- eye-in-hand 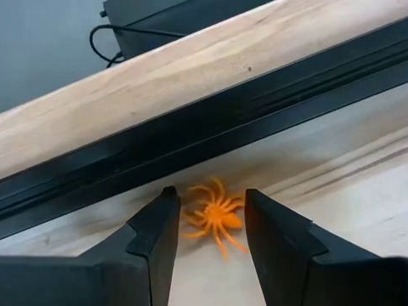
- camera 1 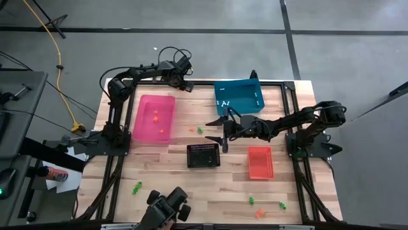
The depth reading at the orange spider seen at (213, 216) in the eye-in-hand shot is 108 mm.
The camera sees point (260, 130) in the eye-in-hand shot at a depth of 104 mm.
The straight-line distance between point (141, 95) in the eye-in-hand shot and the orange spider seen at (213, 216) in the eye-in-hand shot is 54 mm.
